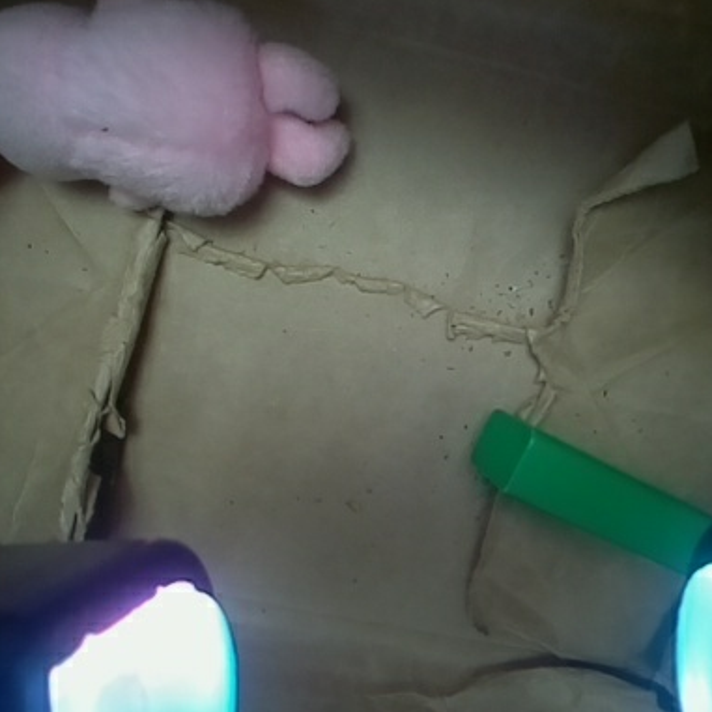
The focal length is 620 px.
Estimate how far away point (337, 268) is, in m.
0.165
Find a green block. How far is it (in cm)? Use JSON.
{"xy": [589, 492], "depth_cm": 13.7}
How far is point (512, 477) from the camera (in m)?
0.135
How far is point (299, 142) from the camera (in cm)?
14.3
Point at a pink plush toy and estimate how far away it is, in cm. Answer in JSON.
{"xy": [128, 99], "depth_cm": 11.8}
